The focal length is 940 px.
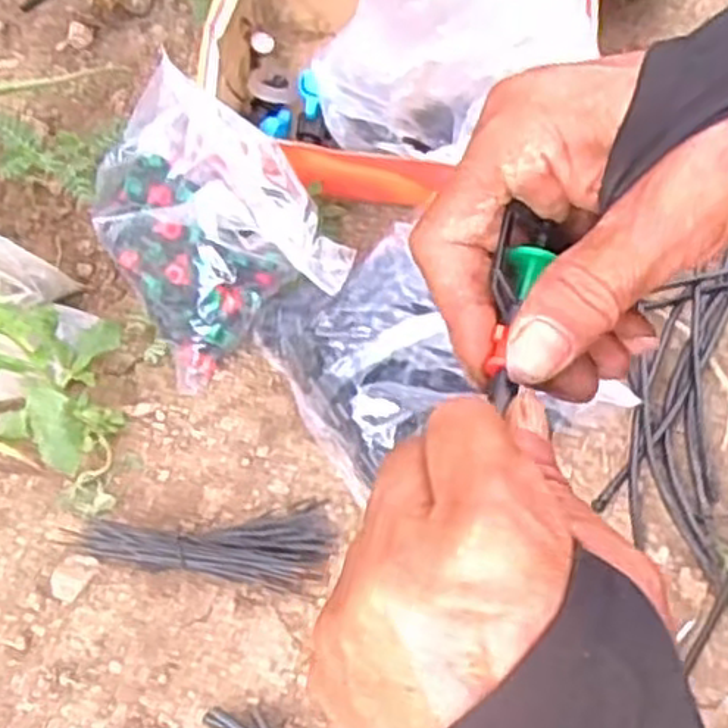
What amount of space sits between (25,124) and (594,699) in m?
0.766

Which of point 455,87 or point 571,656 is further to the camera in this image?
point 455,87

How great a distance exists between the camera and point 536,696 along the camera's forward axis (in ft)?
0.628

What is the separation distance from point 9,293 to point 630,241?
1.799ft

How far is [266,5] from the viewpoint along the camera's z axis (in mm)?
777

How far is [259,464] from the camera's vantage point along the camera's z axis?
0.658 meters

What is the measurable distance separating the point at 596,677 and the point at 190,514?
0.486 m

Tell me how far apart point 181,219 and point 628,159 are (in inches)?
19.20

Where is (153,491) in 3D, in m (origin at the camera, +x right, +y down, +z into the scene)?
(-0.147, 0.089, 0.651)

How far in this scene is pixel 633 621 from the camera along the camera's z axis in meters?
0.203

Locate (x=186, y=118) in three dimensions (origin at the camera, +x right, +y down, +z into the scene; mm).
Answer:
(-126, -174, 664)

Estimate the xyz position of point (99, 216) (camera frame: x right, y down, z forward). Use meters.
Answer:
(-0.204, -0.113, 0.722)

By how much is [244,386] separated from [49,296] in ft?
0.547

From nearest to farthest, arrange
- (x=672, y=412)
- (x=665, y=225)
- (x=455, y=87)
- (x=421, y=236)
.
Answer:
(x=665, y=225) < (x=421, y=236) < (x=672, y=412) < (x=455, y=87)

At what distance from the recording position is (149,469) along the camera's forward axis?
657 millimetres

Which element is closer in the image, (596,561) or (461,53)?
(596,561)

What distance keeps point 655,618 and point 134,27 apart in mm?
794

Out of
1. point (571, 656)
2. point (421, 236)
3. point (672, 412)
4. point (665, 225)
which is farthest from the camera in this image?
point (672, 412)

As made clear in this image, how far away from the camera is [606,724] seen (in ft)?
0.620

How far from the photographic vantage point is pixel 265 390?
26.92 inches

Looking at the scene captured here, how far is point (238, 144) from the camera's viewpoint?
0.648 metres

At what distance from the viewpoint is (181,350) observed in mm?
698

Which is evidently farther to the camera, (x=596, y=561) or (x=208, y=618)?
(x=208, y=618)
